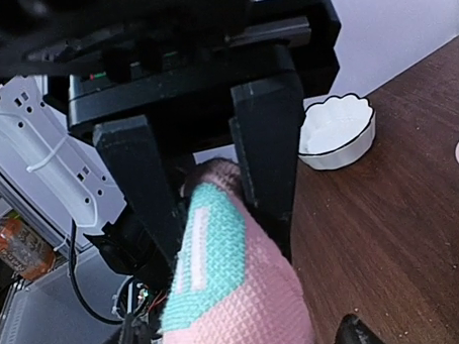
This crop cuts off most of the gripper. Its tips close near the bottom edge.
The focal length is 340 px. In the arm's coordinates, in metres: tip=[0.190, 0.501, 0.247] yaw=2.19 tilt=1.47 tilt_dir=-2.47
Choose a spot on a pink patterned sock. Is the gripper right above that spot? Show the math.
Pink patterned sock: at (238, 337)
Going straight down, the gripper lands at: (241, 334)
Error right in the image ≈ 0.012 m
Error up in the image ≈ -0.016 m
Image right, in the arm's axes = (cos(yaw), sin(yaw)) = (cos(2.19), sin(2.19)) = (-0.580, 0.814)
Image up, in the arm's axes = (-sin(yaw), cos(yaw)) = (-0.814, -0.580)
Move = error right · image right + error up · image up = 0.012 · (-0.580, 0.814) + (-0.016) · (-0.814, -0.580) = (0.006, 0.019) m
New position = tip + move = (0.190, 0.501) + (0.006, 0.019) = (0.196, 0.520) m
Length of the move = √(0.006² + 0.019²) = 0.01992 m
Lined up (within 0.02 m)? 0.01992 < 0.02, so yes
